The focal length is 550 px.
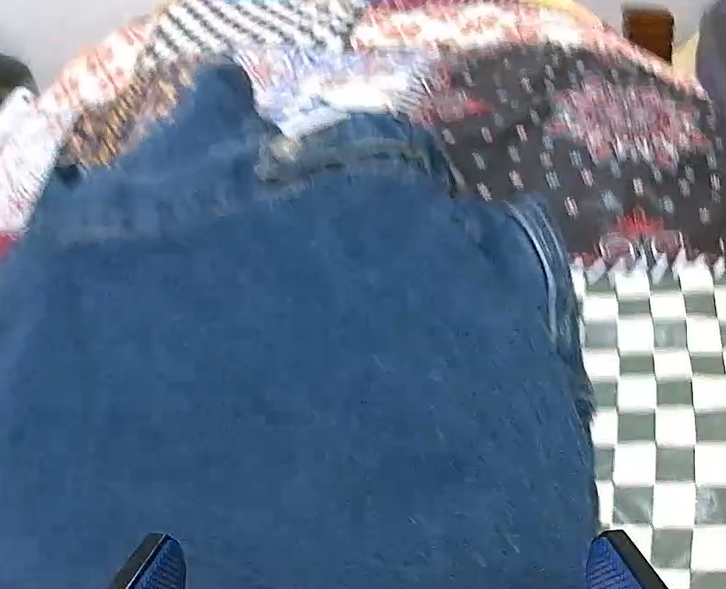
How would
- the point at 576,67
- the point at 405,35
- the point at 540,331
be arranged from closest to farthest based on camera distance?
the point at 540,331 → the point at 576,67 → the point at 405,35

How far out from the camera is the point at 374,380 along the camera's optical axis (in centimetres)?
18.5

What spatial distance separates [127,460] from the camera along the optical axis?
196mm

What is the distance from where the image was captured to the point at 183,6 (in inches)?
22.39

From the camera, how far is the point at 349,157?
0.249m

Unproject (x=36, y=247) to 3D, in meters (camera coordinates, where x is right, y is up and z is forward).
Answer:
(-0.196, 0.036, 0.287)

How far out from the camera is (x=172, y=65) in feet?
1.658

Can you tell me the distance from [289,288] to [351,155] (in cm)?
7.4

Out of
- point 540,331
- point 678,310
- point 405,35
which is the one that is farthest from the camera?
point 405,35

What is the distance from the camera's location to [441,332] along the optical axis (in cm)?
18.9

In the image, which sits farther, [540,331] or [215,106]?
[215,106]

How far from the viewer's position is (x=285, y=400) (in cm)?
19.0

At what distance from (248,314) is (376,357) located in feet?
0.191

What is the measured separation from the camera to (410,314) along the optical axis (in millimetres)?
196

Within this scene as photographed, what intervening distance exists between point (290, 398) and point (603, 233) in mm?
169

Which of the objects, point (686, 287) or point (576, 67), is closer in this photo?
point (686, 287)

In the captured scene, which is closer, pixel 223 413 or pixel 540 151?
pixel 223 413

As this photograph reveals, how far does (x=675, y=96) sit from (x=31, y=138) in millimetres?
631

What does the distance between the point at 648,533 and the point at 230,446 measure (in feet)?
0.494

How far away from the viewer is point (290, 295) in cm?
21.4

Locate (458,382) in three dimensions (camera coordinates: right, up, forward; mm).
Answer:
(31, -29, 176)

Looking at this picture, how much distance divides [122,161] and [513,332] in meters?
0.272

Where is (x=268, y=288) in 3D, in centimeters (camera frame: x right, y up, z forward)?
(-3.8, 0.3, 21.9)
